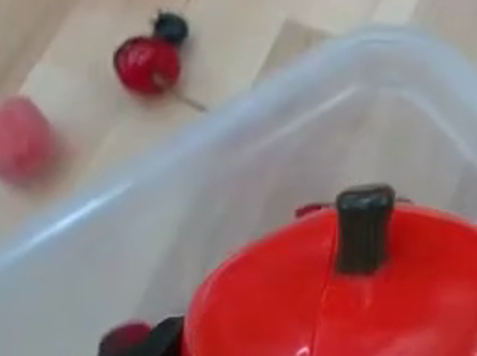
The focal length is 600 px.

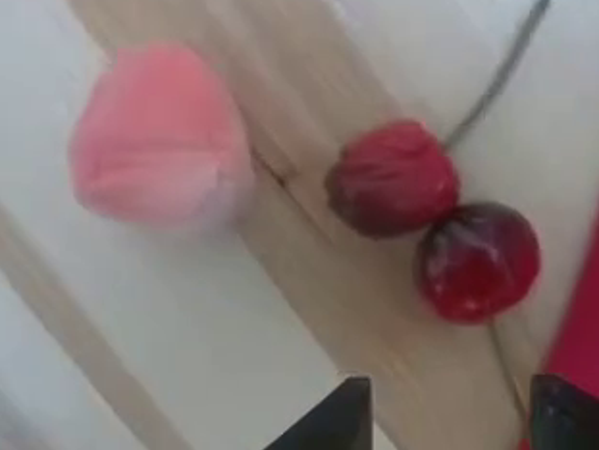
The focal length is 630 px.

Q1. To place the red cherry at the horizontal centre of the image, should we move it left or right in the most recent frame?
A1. left

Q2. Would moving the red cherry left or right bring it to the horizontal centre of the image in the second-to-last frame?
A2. right

